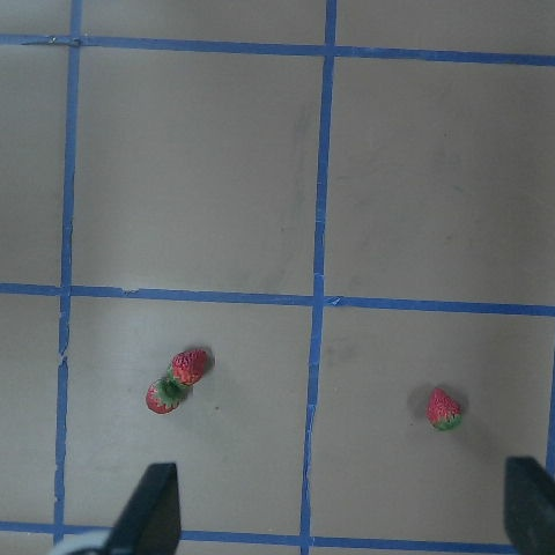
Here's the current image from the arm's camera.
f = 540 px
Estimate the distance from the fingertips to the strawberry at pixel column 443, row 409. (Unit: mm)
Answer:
Approximately 361 millimeters.
